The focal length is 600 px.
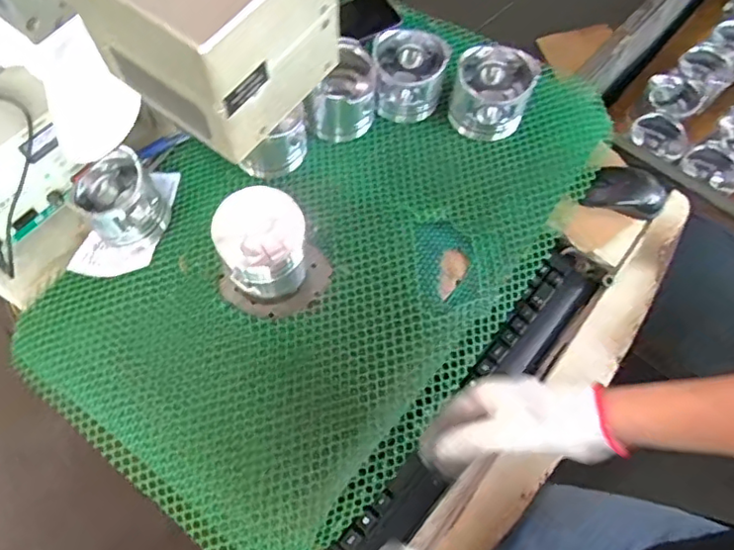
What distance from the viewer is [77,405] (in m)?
0.604

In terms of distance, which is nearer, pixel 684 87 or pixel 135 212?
pixel 135 212

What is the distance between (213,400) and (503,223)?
14.97 inches

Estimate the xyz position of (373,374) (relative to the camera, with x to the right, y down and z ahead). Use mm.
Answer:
(5, 101, 628)

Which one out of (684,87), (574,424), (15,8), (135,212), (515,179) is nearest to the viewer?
(15,8)

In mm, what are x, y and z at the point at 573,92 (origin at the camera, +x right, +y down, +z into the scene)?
(261, -235, 783)

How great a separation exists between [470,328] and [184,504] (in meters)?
0.341

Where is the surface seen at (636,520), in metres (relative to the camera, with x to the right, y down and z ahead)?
(0.260, 0.238, 0.636)

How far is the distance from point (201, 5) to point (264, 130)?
0.087 metres

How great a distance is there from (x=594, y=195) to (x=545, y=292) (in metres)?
0.143

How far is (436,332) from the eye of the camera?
0.654 m

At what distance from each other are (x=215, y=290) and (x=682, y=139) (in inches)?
32.07

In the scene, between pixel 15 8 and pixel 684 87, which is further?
pixel 684 87

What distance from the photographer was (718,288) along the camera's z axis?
0.930 m

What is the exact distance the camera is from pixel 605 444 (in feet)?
1.505

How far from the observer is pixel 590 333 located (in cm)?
74.6

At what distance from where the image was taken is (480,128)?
74.2cm

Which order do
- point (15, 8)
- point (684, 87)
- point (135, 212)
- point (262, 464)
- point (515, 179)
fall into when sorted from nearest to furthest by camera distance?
point (15, 8) < point (262, 464) < point (135, 212) < point (515, 179) < point (684, 87)

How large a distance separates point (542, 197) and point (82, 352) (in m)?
0.550

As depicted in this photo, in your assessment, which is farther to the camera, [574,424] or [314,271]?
[314,271]

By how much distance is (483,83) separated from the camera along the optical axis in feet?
2.469

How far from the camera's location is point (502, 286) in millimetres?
686

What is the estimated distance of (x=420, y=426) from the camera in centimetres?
61.9
